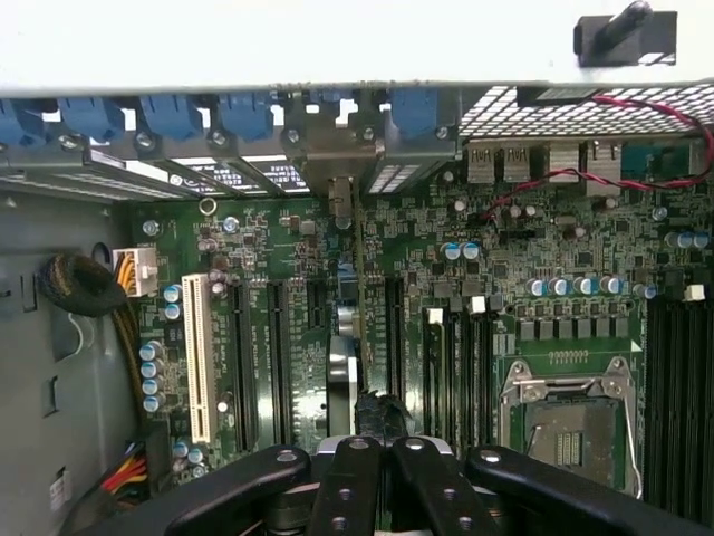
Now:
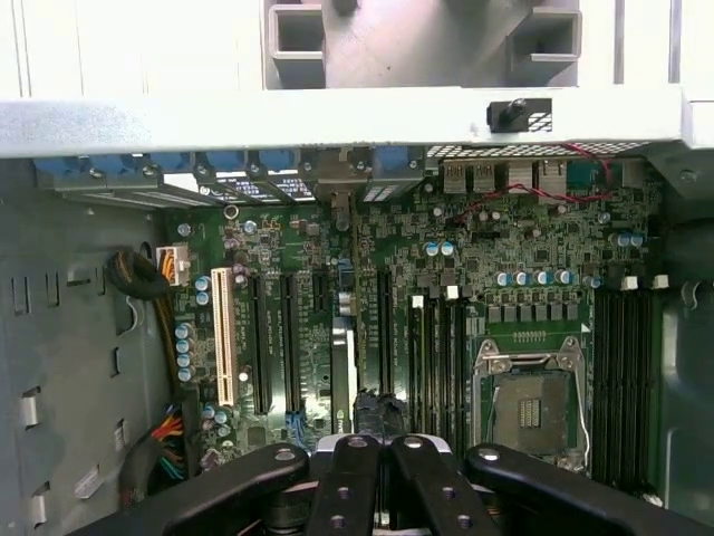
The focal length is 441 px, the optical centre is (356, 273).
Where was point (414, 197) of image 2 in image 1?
[430, 188]
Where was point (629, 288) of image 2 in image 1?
[694, 299]
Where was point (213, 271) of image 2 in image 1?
[184, 279]
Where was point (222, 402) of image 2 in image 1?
[196, 438]
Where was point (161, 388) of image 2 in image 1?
[122, 420]
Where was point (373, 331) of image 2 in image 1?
[380, 350]
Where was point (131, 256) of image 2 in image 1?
[71, 260]
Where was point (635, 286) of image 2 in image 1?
[701, 296]
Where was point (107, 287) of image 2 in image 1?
[40, 301]
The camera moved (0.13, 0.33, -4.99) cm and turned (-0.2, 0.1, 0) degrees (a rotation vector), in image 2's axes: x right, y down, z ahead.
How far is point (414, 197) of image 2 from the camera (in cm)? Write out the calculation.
Match in image 1: (430, 188)
Lens distortion: small
Without the rotation = (430, 188) rotated by (0.2, -0.1, 0) degrees = (429, 186)
Parallax in x = 429 - 414 = 15 px
Pixels from centre = 429 - 356 = 73 px
Depth = (focal length × move right - pixels from centre × move ahead) / parallax = (441 × 0.13 - 73 × (-4.99)) / 15 = (57.33 - (-364.27)) / 15 = 421.6 / 15 = 28.1 cm
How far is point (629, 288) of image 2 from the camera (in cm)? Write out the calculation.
Match in image 1: (694, 299)
Lens distortion: small
Without the rotation = (694, 299) rotated by (0.2, -0.1, 0) degrees = (693, 297)
Parallax in x = 693 - 629 = 64 px
Pixels from centre = 693 - 356 = 337 px
Depth = (focal length × move right - pixels from centre × move ahead) / parallax = (441 × 0.13 - 337 × (-4.99)) / 64 = (57.33 - (-1681.63)) / 64 = 1738.96 / 64 = 27.2 cm
